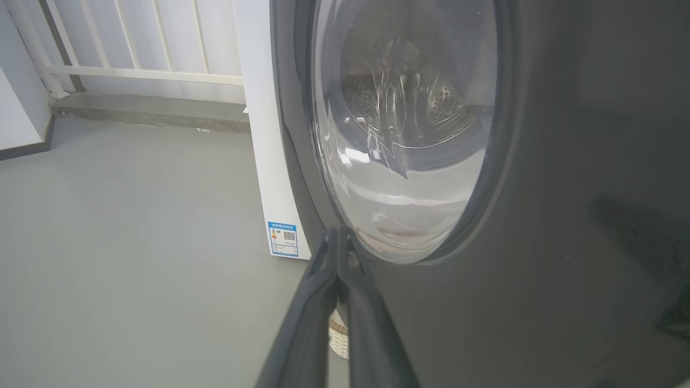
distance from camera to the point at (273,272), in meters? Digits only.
0.63
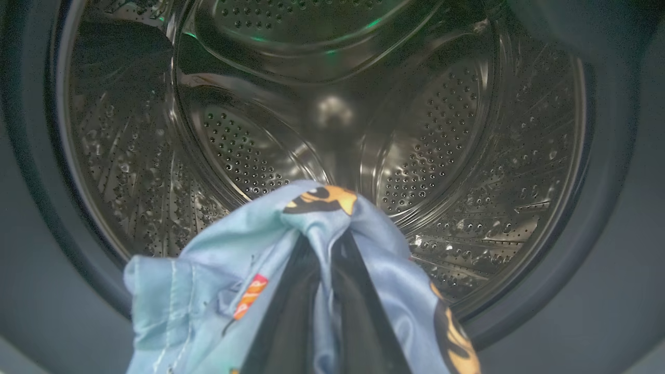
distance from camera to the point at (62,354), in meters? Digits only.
0.14
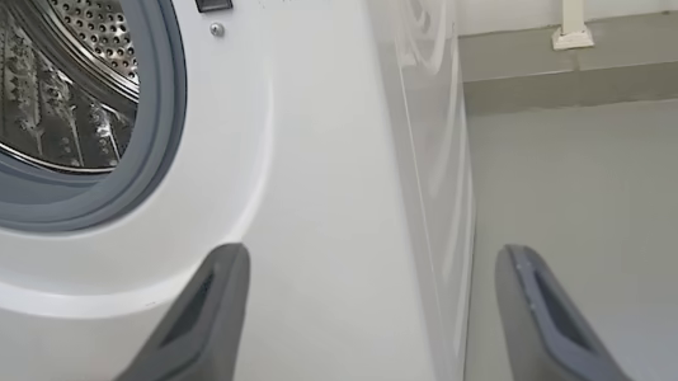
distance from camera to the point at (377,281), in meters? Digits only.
0.42
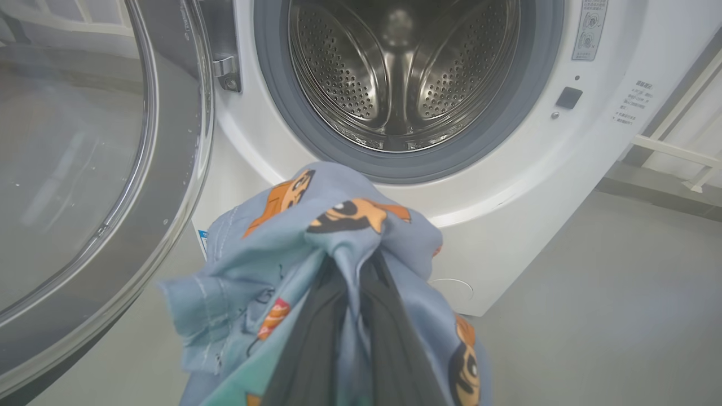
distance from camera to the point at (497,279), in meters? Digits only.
0.48
